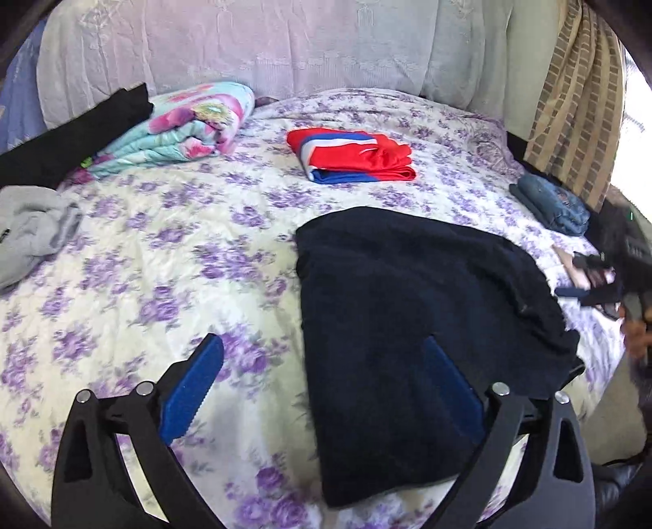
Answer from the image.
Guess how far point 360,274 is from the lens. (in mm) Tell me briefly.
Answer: Depth: 226 millimeters.
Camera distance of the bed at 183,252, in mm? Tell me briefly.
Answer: It's roughly 260 millimeters from the lens.
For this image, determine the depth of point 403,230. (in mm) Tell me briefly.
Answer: I'd estimate 260 millimeters.
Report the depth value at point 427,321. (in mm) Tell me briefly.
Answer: Depth: 193 millimeters.
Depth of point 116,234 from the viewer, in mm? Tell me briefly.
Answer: That's 277 millimeters.
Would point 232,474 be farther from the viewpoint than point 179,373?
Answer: yes
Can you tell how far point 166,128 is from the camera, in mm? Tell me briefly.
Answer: Looks like 385 millimeters.
